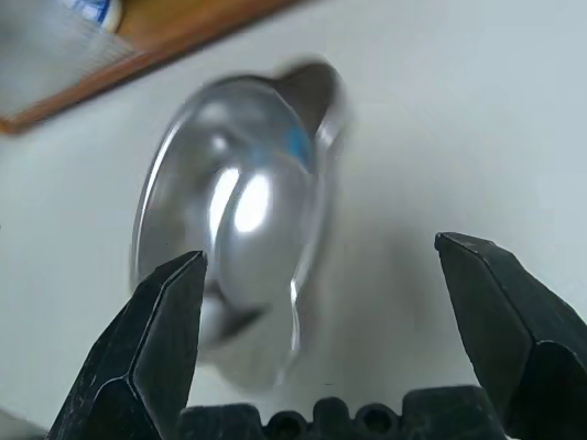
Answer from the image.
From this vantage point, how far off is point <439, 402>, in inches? 2.5 inches, roughly.
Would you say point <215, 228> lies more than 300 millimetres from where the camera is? No
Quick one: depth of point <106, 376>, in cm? Looks like 6.4 centimetres.
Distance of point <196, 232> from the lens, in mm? Depth: 230 millimetres.
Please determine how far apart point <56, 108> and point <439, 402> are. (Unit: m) Roughly 0.438 metres.
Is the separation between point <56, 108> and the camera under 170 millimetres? No
